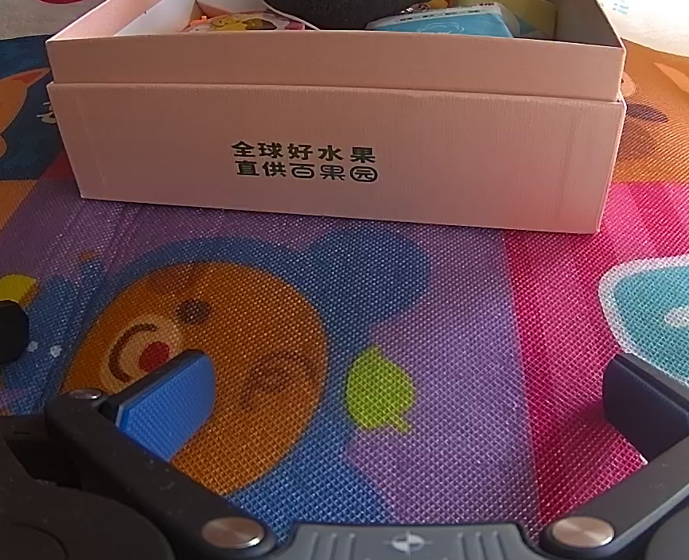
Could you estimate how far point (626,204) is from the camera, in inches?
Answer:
7.8 inches
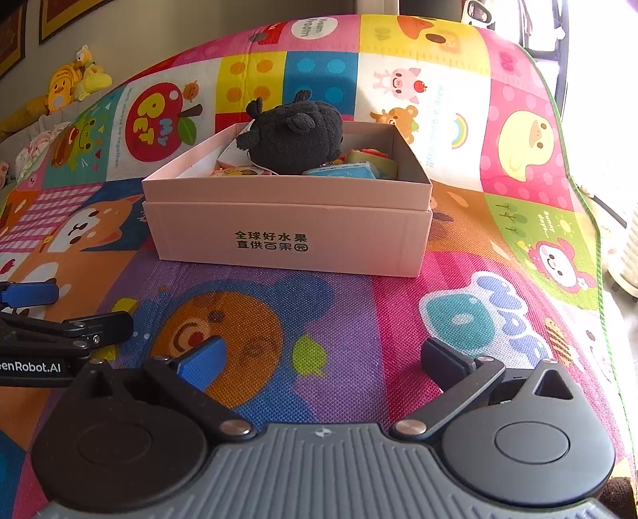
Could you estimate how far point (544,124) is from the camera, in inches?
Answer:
13.4 inches
